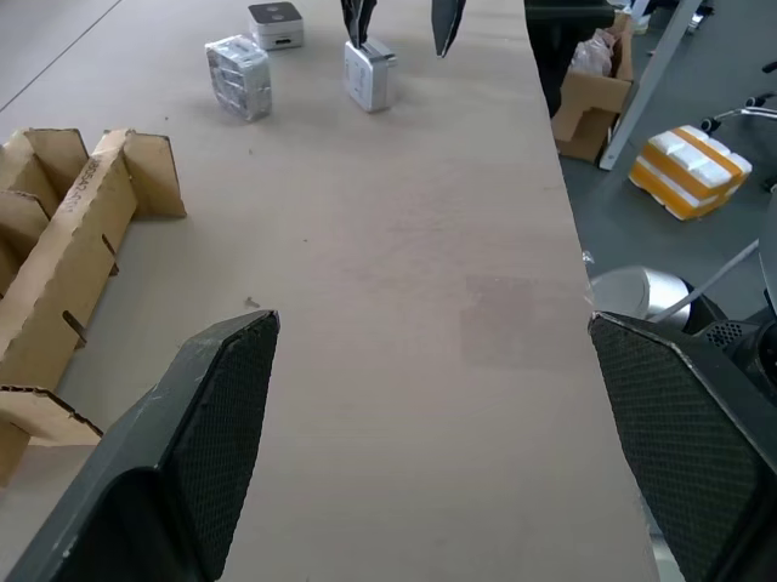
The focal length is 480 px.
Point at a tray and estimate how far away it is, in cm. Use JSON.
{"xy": [73, 243], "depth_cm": 20.2}
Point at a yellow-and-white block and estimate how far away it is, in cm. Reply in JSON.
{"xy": [691, 173], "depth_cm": 138.6}
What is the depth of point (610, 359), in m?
0.097
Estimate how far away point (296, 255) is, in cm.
25.4
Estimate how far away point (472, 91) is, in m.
0.369
